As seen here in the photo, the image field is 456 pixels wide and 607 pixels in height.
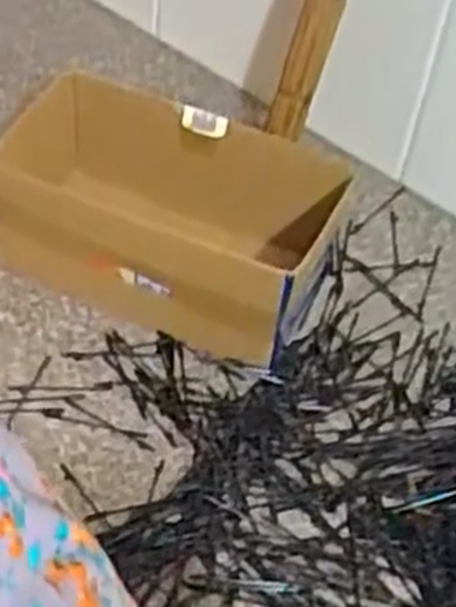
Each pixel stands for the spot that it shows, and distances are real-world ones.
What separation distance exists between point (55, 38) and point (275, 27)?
0.43 m

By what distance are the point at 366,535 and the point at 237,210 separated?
0.42 meters

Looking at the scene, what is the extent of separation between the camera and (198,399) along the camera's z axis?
1.11 m

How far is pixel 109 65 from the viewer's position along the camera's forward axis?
151.4cm

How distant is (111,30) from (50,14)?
0.378ft

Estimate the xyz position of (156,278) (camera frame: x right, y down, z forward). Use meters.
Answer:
(-0.079, -0.028, 1.116)

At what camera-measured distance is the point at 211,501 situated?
3.354 ft

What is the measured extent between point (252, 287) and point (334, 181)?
180 millimetres

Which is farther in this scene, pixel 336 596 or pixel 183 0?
pixel 183 0

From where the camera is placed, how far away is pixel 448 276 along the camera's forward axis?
4.170 feet

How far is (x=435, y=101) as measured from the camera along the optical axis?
1.28 metres

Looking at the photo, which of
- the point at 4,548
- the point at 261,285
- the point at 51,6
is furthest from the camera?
the point at 51,6

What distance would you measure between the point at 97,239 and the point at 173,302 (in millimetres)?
109

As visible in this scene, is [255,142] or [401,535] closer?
[401,535]

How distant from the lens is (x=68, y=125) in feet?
3.95

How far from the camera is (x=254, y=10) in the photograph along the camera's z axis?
5.489ft

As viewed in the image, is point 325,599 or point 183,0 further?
point 183,0

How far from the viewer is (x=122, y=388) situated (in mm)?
1113

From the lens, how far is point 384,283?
1247 mm

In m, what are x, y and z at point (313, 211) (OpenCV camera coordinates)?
(0.098, -0.107, 1.196)

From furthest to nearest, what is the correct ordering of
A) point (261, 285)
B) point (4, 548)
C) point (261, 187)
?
point (261, 187) → point (261, 285) → point (4, 548)

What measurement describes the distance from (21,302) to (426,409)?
0.47 metres

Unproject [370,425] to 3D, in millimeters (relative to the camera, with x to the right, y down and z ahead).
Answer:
(151, 131, 1107)
